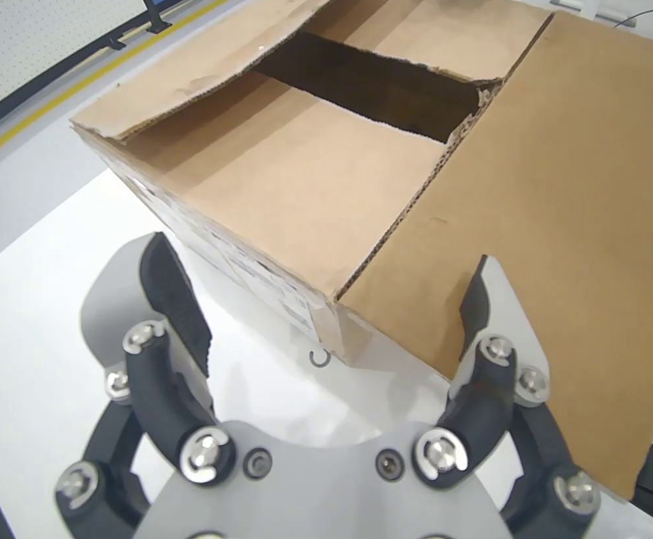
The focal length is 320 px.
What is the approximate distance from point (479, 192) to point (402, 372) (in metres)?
0.175

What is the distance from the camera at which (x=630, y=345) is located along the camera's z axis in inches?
4.66

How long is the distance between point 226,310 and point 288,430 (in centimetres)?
12.3

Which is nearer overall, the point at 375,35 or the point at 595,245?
the point at 595,245

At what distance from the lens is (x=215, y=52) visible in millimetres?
198

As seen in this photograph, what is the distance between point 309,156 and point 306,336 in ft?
0.570

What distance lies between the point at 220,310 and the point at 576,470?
0.957 ft

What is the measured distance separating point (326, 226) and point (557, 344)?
0.351 ft

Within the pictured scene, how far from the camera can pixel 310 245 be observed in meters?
0.149

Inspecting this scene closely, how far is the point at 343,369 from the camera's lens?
0.279m

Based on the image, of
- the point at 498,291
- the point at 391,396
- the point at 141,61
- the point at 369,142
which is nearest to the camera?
the point at 498,291

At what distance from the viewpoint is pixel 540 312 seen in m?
0.127

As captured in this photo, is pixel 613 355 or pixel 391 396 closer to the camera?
pixel 613 355

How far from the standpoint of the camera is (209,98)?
20.9cm

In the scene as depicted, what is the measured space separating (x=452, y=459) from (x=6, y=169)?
217.3 centimetres

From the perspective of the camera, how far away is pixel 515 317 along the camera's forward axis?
10.0 centimetres

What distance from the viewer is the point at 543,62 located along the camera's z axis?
18.8 centimetres

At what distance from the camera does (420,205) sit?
5.91 inches

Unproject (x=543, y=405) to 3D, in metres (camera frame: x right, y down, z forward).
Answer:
(0.058, 0.037, 0.085)

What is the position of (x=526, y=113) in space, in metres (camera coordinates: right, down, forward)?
(0.115, -0.089, 0.170)

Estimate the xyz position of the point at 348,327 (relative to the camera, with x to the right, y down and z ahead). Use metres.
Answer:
(0.012, 0.033, 0.181)

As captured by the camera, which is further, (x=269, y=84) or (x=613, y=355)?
(x=269, y=84)

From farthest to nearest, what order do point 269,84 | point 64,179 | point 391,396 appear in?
point 64,179
point 391,396
point 269,84
